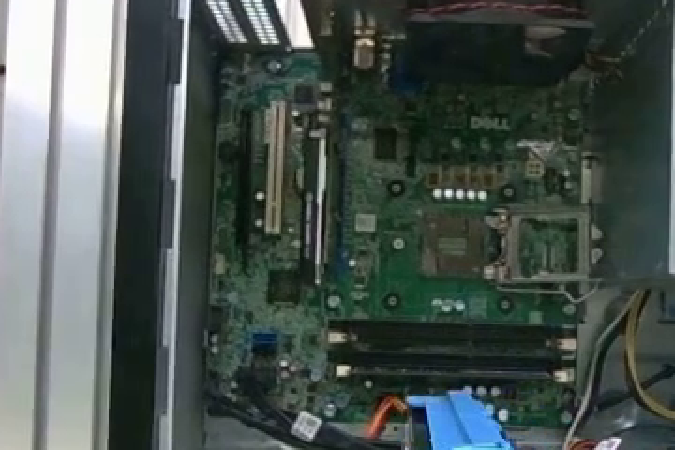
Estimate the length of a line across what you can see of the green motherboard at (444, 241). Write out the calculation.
True size ≈ 24.5 cm
Opposite edges: (215, 232), (591, 248)
Size in pixels = √((591 − 215)² + (248 − 232)²) = 376 px
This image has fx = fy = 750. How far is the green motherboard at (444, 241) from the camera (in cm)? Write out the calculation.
Distance = focal length × true size ÷ size in pixels = 750 × 24.5 ÷ 376 = 48.9 cm
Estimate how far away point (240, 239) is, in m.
0.485
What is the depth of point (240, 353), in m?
0.486
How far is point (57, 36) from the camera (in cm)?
51.0
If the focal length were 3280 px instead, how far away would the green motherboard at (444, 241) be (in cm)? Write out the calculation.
Distance = focal length × true size ÷ size in pixels = 3280 × 24.5 ÷ 376 = 213.7 cm
